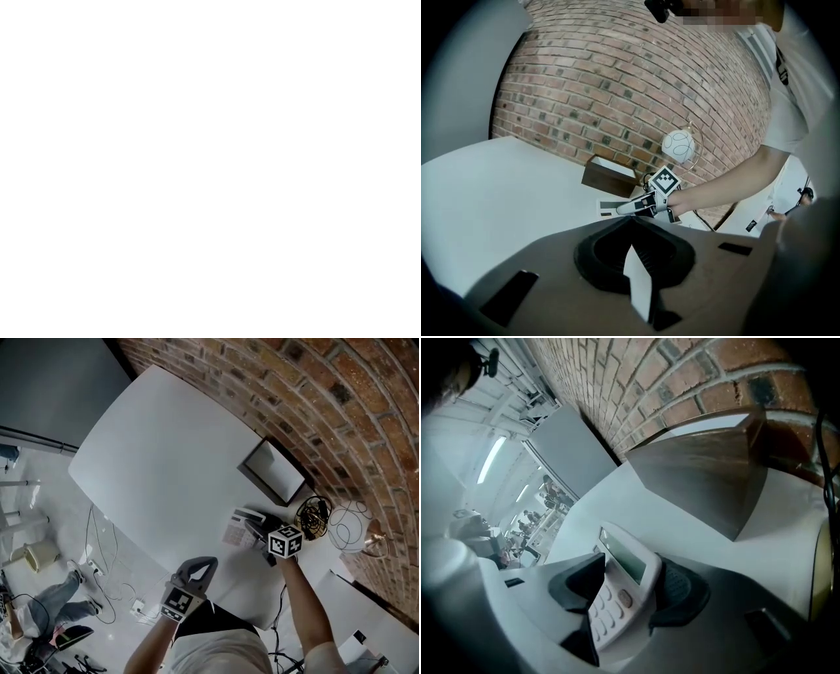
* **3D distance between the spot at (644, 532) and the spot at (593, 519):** 20.3cm
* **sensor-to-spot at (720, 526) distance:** 7.6cm
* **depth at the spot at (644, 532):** 14.9cm
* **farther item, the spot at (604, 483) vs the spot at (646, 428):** the spot at (604, 483)
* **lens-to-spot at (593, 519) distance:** 29.9cm
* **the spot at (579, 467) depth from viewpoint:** 81.0cm
